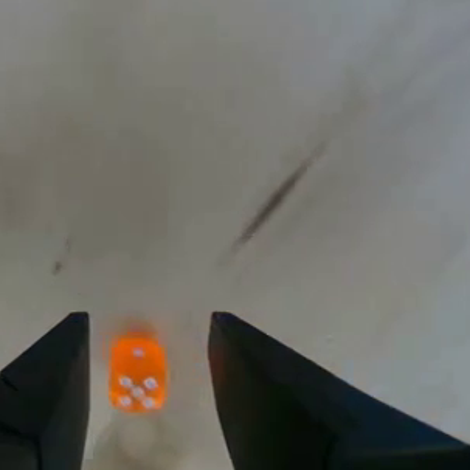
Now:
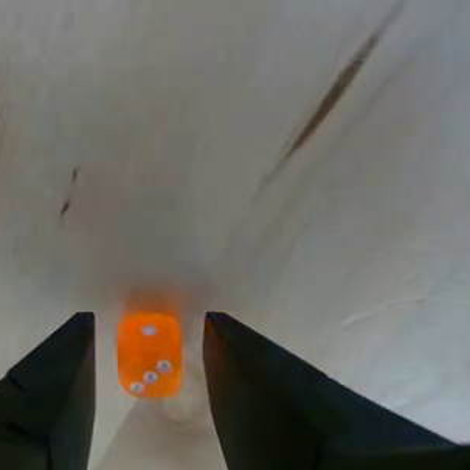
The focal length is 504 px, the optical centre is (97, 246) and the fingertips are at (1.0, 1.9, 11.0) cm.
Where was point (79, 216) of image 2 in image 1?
[70, 272]
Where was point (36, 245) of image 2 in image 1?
[30, 292]
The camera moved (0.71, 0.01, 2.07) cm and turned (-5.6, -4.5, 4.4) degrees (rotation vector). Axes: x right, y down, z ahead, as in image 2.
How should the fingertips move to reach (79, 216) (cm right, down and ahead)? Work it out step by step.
Same point in image 1: (70, 272)
Lens distortion: small
With the camera's turn undone = (70, 272) rotated by (5.6, 4.5, -4.4) degrees = (110, 223)
Shift in x = 110 - 79 = 31 px
Pixels from centre = 110 - 97 = 13 px
Depth = (focal length * move right - pixels from centre * move ahead) / shift = (504 * 0.71 - 13 * 2.07) / 31 = (357.84 - 26.91) / 31 = 330.93 / 31 = 10.7 cm
Right of the camera = (x - centre x) * depth / focal length = (79 - 97) * 10.7 / 504 = -0.4 cm
Down from the camera = (y - centre y) * depth / focal length = (216 - 246) * 10.7 / 504 = -0.6 cm
From the fingertips = (right, down, depth) - fingertips = (-0.4, -0.6, 10.7) - (1.0, 1.9, 11.0) = (-1.4, -2.5, -0.3) cm
Would closing now pinch that exact spot? no
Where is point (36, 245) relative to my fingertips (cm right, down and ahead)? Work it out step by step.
Same point in image 1: (30, 292)
Lens distortion: small
With the camera's turn undone = (30, 292) rotated by (5.6, 4.5, -4.4) degrees = (72, 246)
Shift in x = 72 - 36 = 36 px
Pixels from centre = 72 - 97 = -25 px
Depth = (focal length * move right - pixels from centre * move ahead) / shift = (504 * 0.71 - (-25) * 2.07) / 36 = (357.84 - (-51.75)) / 36 = 409.59 / 36 = 11.4 cm
Right of the camera = (x - centre x) * depth / focal length = (36 - 97) * 11.4 / 504 = -1.4 cm
Down from the camera = (y - centre y) * depth / focal length = (245 - 246) * 11.4 / 504 = 0.0 cm
From the fingertips = (right, down, depth) - fingertips = (-1.4, 0.0, 11.4) - (1.0, 1.9, 11.0) = (-2.4, -1.9, 0.4) cm
Would closing now pinch that exact spot? maybe
